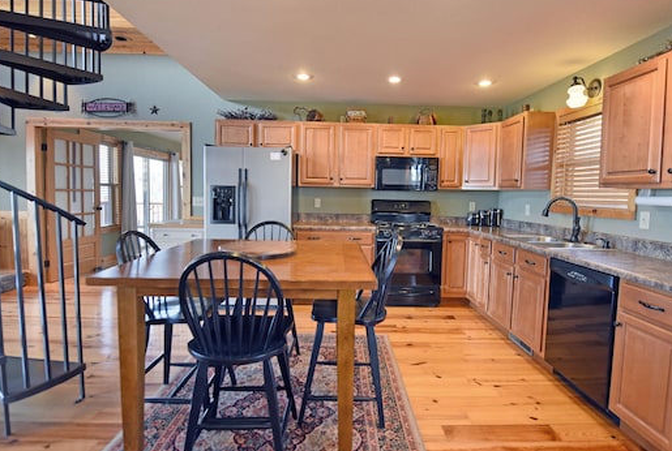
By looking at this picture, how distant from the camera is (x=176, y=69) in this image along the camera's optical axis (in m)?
4.68

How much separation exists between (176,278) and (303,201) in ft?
10.5

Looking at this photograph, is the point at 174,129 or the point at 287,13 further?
the point at 174,129

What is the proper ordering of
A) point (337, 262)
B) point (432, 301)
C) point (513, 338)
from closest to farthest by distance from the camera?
1. point (337, 262)
2. point (513, 338)
3. point (432, 301)

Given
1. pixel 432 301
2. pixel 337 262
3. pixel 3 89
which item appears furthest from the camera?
pixel 432 301

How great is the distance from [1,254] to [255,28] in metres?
4.61

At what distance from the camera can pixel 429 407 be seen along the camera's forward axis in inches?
87.7

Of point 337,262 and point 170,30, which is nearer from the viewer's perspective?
point 337,262

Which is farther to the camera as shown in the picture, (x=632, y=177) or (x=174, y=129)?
(x=174, y=129)

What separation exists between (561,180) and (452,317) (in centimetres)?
168

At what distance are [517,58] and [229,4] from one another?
7.28 feet

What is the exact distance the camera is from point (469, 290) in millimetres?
4089

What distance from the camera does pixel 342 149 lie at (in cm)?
439

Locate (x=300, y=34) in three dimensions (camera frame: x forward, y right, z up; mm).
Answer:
(2657, -248, 1359)

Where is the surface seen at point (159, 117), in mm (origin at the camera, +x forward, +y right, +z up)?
(4701, -2176, 1338)

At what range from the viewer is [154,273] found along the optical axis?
1.70 m

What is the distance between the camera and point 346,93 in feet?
13.8

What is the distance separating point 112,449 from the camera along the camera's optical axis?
1.85m

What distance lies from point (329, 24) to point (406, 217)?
8.72 ft

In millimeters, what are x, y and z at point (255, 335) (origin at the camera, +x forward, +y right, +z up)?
(1724, -364, -497)

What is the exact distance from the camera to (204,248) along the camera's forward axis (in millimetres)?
2488

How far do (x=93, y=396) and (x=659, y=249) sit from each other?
3.62 m

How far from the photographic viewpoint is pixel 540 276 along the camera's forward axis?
268 centimetres
